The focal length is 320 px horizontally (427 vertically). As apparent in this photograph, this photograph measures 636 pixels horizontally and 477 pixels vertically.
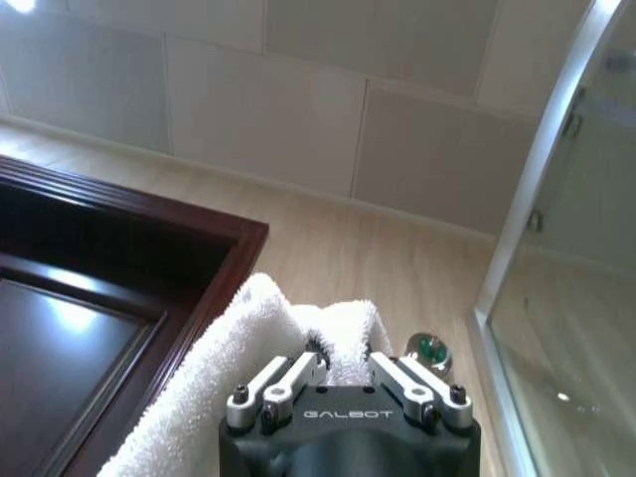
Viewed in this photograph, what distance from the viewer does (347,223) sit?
3.159 feet

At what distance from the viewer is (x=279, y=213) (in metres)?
0.955

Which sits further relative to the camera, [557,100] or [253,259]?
[253,259]

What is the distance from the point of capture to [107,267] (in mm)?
842

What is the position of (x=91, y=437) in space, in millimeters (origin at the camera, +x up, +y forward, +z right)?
(-255, 556, -397)

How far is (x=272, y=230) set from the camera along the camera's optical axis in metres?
0.891

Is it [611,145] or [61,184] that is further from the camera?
[61,184]

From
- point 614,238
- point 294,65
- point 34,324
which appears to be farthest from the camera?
point 294,65

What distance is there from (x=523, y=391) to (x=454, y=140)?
54.8 centimetres

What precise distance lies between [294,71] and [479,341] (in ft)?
2.316

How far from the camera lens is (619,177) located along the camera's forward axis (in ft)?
1.412

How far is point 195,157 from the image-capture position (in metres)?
1.068

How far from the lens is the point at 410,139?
93.4 cm

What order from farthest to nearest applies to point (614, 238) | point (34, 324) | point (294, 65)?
point (294, 65) > point (34, 324) > point (614, 238)

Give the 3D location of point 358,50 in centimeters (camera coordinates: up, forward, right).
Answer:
(39.1, 87.4, 10.2)

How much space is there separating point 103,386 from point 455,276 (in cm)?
82.4

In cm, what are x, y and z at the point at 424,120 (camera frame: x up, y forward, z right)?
(25.8, 90.9, 29.5)

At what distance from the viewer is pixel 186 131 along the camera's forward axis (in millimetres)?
1041

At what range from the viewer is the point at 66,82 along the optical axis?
3.443 feet

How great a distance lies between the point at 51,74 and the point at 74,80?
0.078 metres

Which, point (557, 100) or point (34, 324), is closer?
point (557, 100)

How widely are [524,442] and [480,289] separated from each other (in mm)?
259

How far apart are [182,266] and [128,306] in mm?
139
